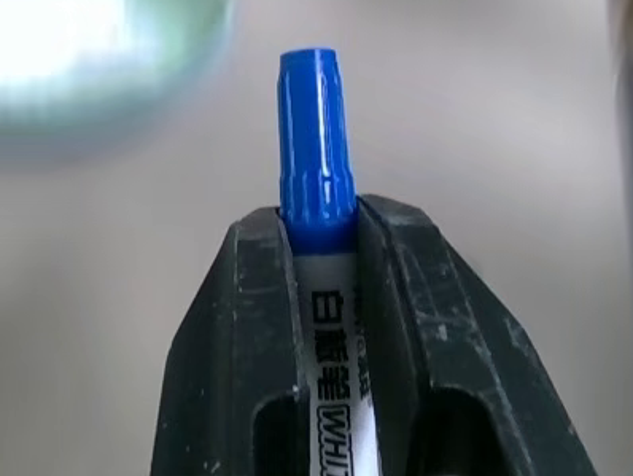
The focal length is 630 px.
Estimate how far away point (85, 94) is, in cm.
27.5
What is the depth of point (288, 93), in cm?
10.4
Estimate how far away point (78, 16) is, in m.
0.303
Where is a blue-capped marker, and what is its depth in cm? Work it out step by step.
Location: (315, 179)
Edges: (281, 152), (347, 150)
Apparent span = √((347 - 281)² + (152 - 150)²) = 66 px
Real span ≈ 1.0 cm
Distance from the camera = focal length · real span / apparent span = 630 · 1.0 / 66 = 9.5 cm
